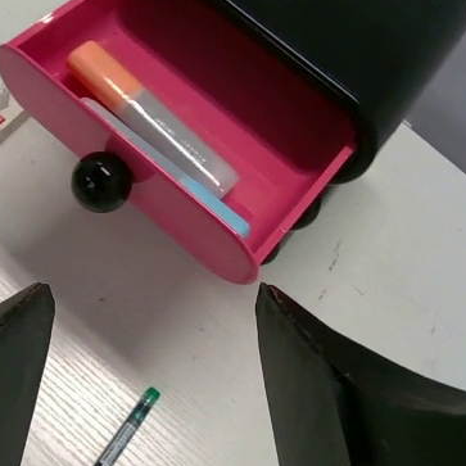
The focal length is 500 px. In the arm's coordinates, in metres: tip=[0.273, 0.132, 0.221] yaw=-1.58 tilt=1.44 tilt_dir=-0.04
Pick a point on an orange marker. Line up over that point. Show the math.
Orange marker: at (93, 66)
Spot straight below the gripper: (73, 428)
Gap right in the picture: about -0.025 m, after correcting for the viewing angle (in raw pixels, the point is right of the landing spot)
Gap up in the picture: about 0.165 m
Picture right, in the arm's axes = (cos(yaw), sin(yaw)) = (cos(-1.58), sin(-1.58)) = (-0.009, -1.000)
Picture up, in the arm's axes = (-sin(yaw), cos(yaw)) = (1.000, -0.009)
Move = gap right * picture right + gap up * picture up = -0.025 * (-0.009, -1.000) + 0.165 * (1.000, -0.009) = (0.165, 0.024) m
Target = tip + move = (0.273, 0.132) + (0.165, 0.024) = (0.438, 0.156) m
Length of the move = sqrt(0.165^2 + 0.024^2) = 0.167 m
Lined up before moving (within 0.02 m)? 0.167 >= 0.02, so no
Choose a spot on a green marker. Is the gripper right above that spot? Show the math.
Green marker: at (111, 455)
Spot straight below the gripper: (73, 428)
Gap right in the picture: about 0.024 m
Gap up in the picture: about -0.016 m
Picture right, in the arm's axes = (cos(yaw), sin(yaw)) = (cos(-1.58), sin(-1.58)) = (-0.009, -1.000)
Picture up, in the arm's axes = (-sin(yaw), cos(yaw)) = (1.000, -0.009)
Move = gap right * picture right + gap up * picture up = 0.024 * (-0.009, -1.000) + (-0.016) * (1.000, -0.009) = (-0.016, -0.024) m
Target = tip + move = (0.273, 0.132) + (-0.016, -0.024) = (0.257, 0.108) m
Length of the move = sqrt((-0.016)^2 + (-0.024)^2) = 0.029 m
Lined up (within 0.02 m)? 0.029 >= 0.02, so no
